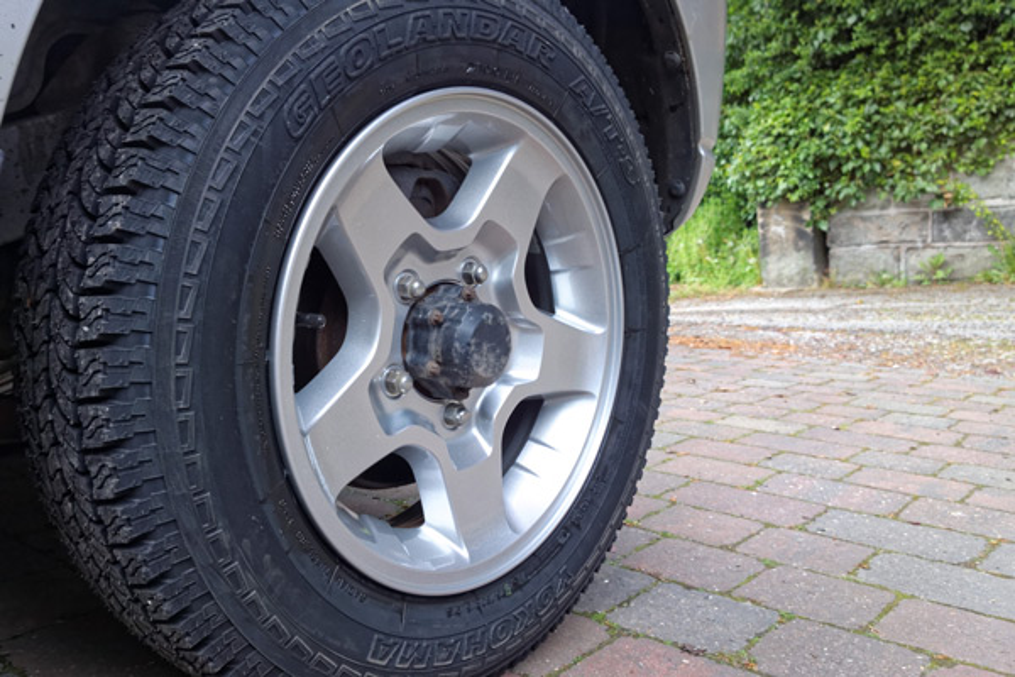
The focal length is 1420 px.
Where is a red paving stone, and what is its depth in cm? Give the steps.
Pixel: (746, 503)
Endpoints: (674, 491), (821, 511)
Apparent span = √((821 − 674)² + (511 − 491)²) = 148 px
Real span ≈ 18.2 cm
Depth = focal length × real span ÷ apparent span = 1420 × 18.2 ÷ 148 = 174.6 cm
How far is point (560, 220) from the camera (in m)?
1.330
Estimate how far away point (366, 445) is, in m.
1.152
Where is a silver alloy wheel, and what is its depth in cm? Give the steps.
Pixel: (373, 342)
Endpoints: (423, 591), (484, 93)
Apparent span = √((484 − 423)² + (591 − 93)²) = 502 px
Real span ≈ 43.2 cm
Depth = focal length × real span ÷ apparent span = 1420 × 43.2 ÷ 502 = 122.2 cm
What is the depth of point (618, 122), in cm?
132.9
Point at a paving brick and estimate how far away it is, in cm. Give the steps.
Pixel: (899, 537)
Endpoints: (807, 525), (982, 550)
Apparent span = √((982 − 807)² + (550 − 525)²) = 177 px
Real span ≈ 19.8 cm
Depth = focal length × real span ÷ apparent span = 1420 × 19.8 ÷ 177 = 158.8 cm
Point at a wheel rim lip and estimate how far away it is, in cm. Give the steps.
Pixel: (285, 352)
Endpoints: (401, 591), (467, 88)
Apparent span = √((467 − 401)² + (591 − 88)²) = 507 px
Real span ≈ 40.2 cm
Depth = focal length × real span ÷ apparent span = 1420 × 40.2 ÷ 507 = 112.6 cm
